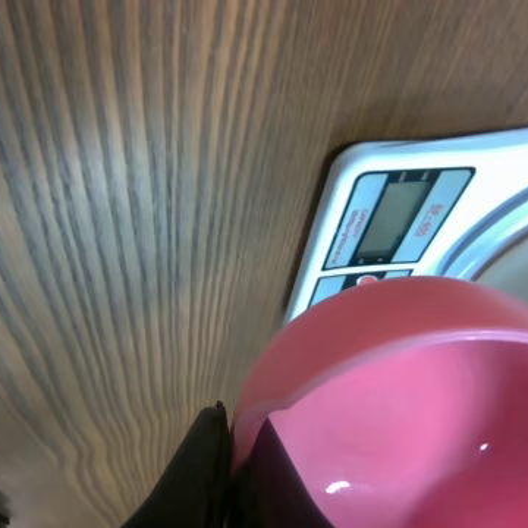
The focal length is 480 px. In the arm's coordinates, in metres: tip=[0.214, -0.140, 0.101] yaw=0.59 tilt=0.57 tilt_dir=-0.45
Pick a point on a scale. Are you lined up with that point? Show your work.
Scale: at (436, 206)
Where the gripper would land: (130, 103)
Offset right in the image ≈ 0.125 m
Offset up in the image ≈ -0.063 m
Image right, in the arm's axes = (cos(yaw), sin(yaw)) = (cos(0.59), sin(0.59)) = (0.831, 0.556)
Image up, in the arm's axes = (-sin(yaw), cos(yaw)) = (-0.556, 0.831)
Move = offset right × image right + offset up × image up = 0.125 × (0.831, 0.556) + (-0.063) × (-0.556, 0.831) = (0.139, 0.017) m
Target = tip + move = (0.214, -0.140) + (0.139, 0.017) = (0.353, -0.123) m
Distance to move = √(0.139² + 0.017²) = 0.140 m
Lined up (within 0.02 m)? 0.140 ≥ 0.02, so no
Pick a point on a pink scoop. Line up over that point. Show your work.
Pink scoop: at (459, 420)
Where the gripper would land: (130, 103)
Offset right in the image ≈ 0.051 m
Offset up in the image ≈ -0.011 m
Image right, in the arm's axes = (cos(yaw), sin(yaw)) = (cos(0.59), sin(0.59)) = (0.831, 0.556)
Image up, in the arm's axes = (-sin(yaw), cos(yaw)) = (-0.556, 0.831)
Move = offset right × image right + offset up × image up = 0.051 × (0.831, 0.556) + (-0.011) × (-0.556, 0.831) = (0.048, 0.019) m
Target = tip + move = (0.214, -0.140) + (0.048, 0.019) = (0.262, -0.121) m
Distance to move = √(0.048² + 0.019²) = 0.052 m
Lined up before moving (within 0.02 m)? 0.052 ≥ 0.02, so no
